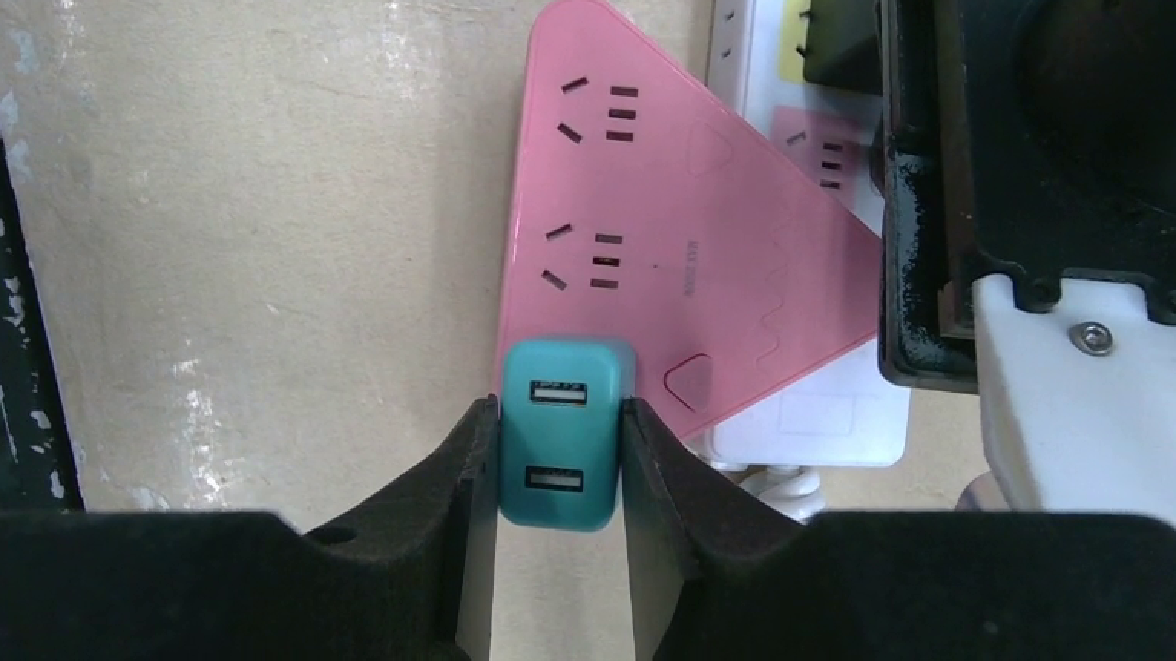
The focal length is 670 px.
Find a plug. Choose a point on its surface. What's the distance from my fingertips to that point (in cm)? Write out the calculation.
Where the fingertips would meet: at (563, 420), depth ≈ 14.8 cm
Plug: at (563, 460), depth ≈ 13.2 cm
Forward = object depth - fingertip depth = 13.2 - 14.8 = -1.6 cm
Right of the fingertips ≈ 0.0 cm
Down from the fingertips ≈ 0.5 cm
Distance = √(forward² + right² + down²) = √((-1.6)² + 0.0² + 0.5²) = 1.7 cm
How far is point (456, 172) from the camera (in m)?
0.22
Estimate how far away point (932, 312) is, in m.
0.13
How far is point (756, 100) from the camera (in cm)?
21.6
